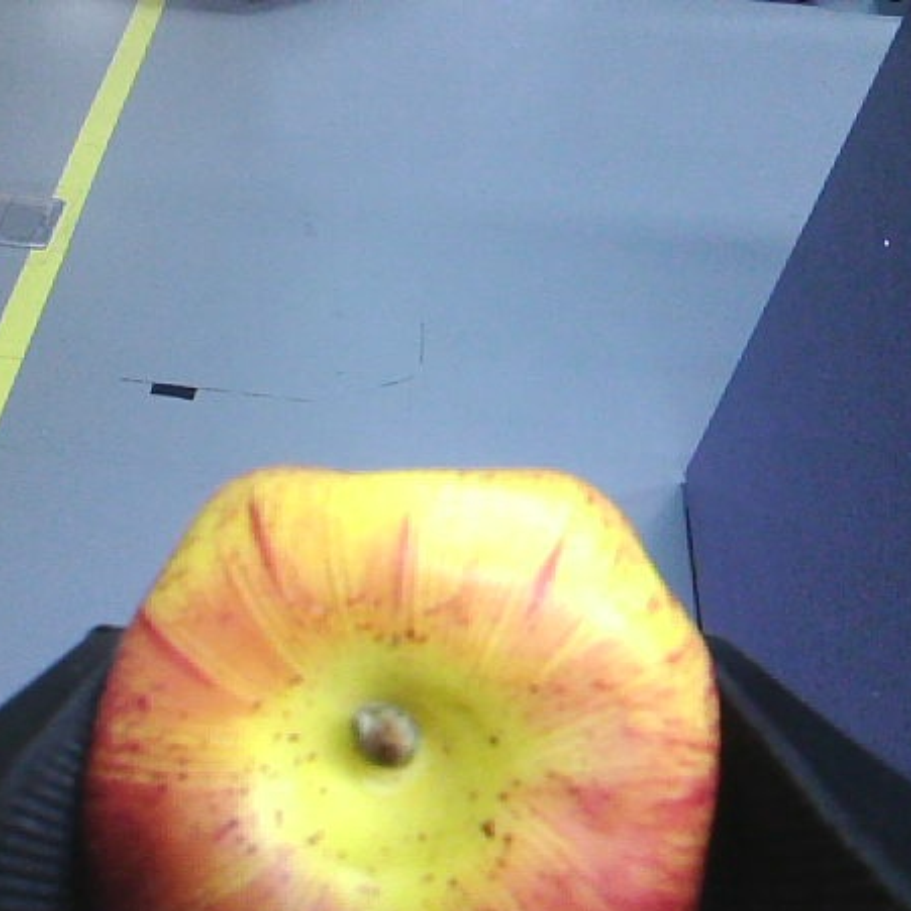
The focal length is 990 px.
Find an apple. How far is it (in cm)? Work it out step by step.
Location: (407, 726)
Edge pixels: (97, 718), (716, 718)
Apparent span = 716 - 97 = 619 px
True span ~ 6.6 cm
Distance from the camera = focal length * true span / apparent span = 990 * 6.6 / 619 = 10.6 cm
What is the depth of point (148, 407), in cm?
140.5
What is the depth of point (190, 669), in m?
0.11
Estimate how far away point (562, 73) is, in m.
1.92
